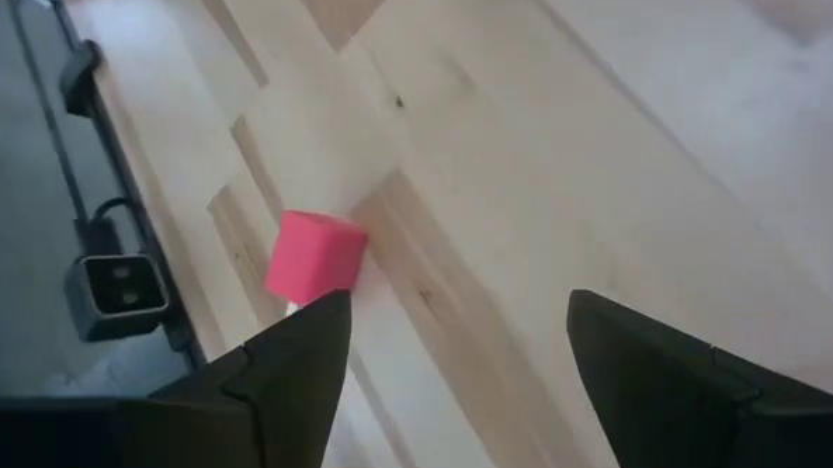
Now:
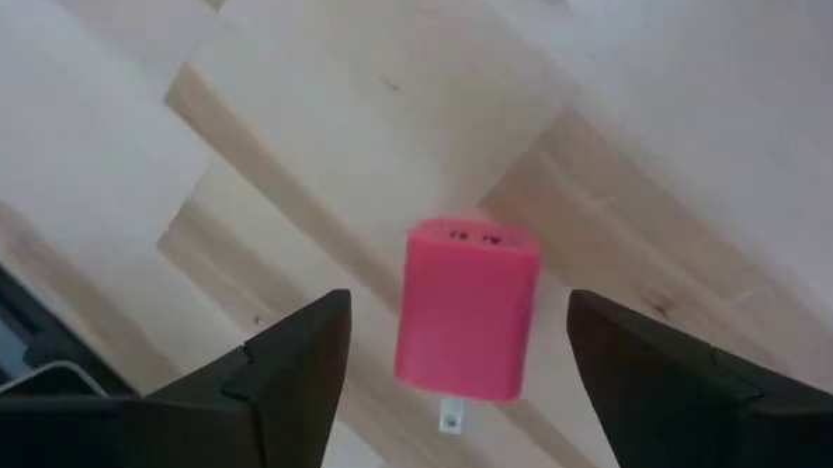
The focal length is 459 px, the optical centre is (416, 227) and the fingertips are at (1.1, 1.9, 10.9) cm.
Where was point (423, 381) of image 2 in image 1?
[277, 289]
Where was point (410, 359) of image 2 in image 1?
[272, 276]
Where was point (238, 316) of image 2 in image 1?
[230, 253]
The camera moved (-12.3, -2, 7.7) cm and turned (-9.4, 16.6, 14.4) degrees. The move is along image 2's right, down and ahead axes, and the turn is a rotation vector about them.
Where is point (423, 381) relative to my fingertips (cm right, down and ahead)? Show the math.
In image 1: (277, 289)
Lens distortion: small
Corrected for the turn = (277, 289) rotated by (9.4, -16.6, -14.4) degrees = (132, 272)
Parallax in x = 132 − 423 = -291 px
Pixels from centre = 132 − 416 = -284 px
Depth = (focal length × move right − pixels from centre × move ahead) / parallax = (459 × (-12.3) − (-284) × 7.7) / (-291) = (-5645.7 − (-2186.8)) / (-291) = -3458.9 / (-291) = 11.9 cm
Right of the camera = (x − centre x) × depth / focal length = (423 − 416) × 11.9 / 459 = 0.2 cm
Down from the camera = (y − centre y) × depth / focal length = (381 − 227) × 11.9 / 459 = 4.0 cm
From the fingertips = (right, down, depth) − fingertips = (0.2, 4.0, 11.9) − (1.1, 1.9, 10.9) = (-0.9, 2.1, 1.0) cm
Between the fingers? no
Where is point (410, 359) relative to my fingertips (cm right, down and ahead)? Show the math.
In image 1: (272, 276)
Lens distortion: small
Corrected for the turn = (272, 276) rotated by (9.4, -16.6, -14.4) degrees = (121, 259)
Parallax in x = 121 − 410 = -289 px
Pixels from centre = 121 − 416 = -295 px
Depth = (focal length × move right − pixels from centre × move ahead) / parallax = (459 × (-12.3) − (-295) × 7.7) / (-289) = (-5645.7 − (-2271.5)) / (-289) = -3374.2 / (-289) = 11.7 cm
Right of the camera = (x − centre x) × depth / focal length = (410 − 416) × 11.7 / 459 = -0.2 cm
Down from the camera = (y − centre y) × depth / focal length = (359 − 227) × 11.7 / 459 = 3.4 cm
From the fingertips = (right, down, depth) − fingertips = (-0.2, 3.4, 11.7) − (1.1, 1.9, 10.9) = (-1.3, 1.5, 0.8) cm
Between the fingers? maybe
